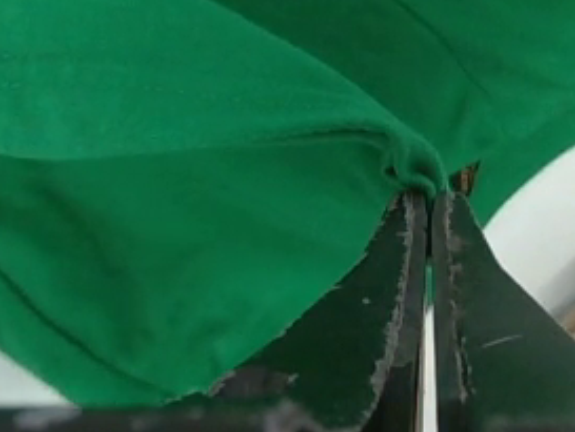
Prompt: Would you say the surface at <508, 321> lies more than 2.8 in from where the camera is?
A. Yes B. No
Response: A.

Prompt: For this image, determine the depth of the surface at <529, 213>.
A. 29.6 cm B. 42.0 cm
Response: A.

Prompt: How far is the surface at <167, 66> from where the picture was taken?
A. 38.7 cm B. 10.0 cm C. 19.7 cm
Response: C.

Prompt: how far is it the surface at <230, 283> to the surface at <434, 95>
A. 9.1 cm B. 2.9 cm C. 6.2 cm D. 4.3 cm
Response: A.

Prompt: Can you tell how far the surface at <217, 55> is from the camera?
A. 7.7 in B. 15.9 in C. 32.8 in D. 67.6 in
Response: A.

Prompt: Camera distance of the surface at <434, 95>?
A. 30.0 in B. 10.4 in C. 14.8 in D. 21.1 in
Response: B.

